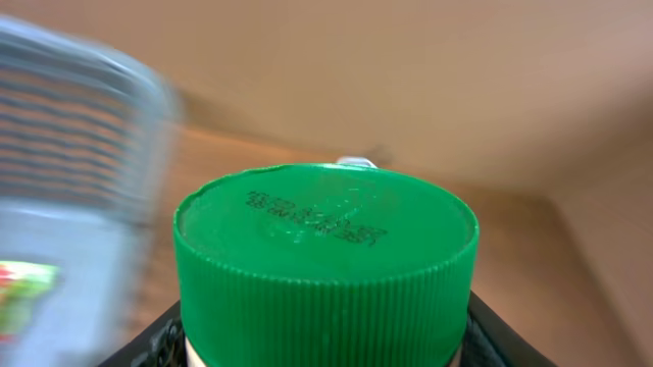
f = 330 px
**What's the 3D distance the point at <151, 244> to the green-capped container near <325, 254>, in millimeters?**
513 mm

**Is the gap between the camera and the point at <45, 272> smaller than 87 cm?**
yes

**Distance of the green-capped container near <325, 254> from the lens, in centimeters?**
5.7 cm

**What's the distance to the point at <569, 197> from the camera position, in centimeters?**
99.8 cm

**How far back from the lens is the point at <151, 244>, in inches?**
19.3 in

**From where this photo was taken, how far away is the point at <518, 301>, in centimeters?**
73.0 cm

